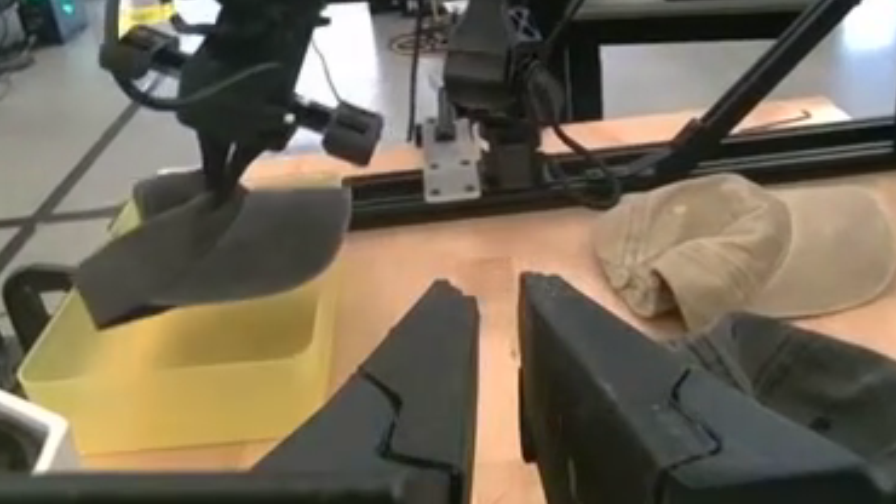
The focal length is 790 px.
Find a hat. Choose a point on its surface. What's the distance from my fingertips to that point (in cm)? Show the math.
Where the fingertips would meet: at (488, 295), depth ≈ 11.0 cm
Hat: at (713, 245), depth ≈ 54.1 cm
Ahead = object depth - fingertip depth = 54.1 - 11.0 = 43.1 cm
Right of the fingertips ≈ 19.5 cm
Down from the fingertips ≈ 4.2 cm
Total distance = √(ahead² + right² + down²) = √(43.1² + 19.5² + 4.2²) = 47.5 cm
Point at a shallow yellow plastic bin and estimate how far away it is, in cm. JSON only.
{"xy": [207, 376], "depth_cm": 47.0}
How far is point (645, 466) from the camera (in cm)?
6.2
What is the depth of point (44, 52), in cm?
462.1
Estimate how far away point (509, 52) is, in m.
0.65
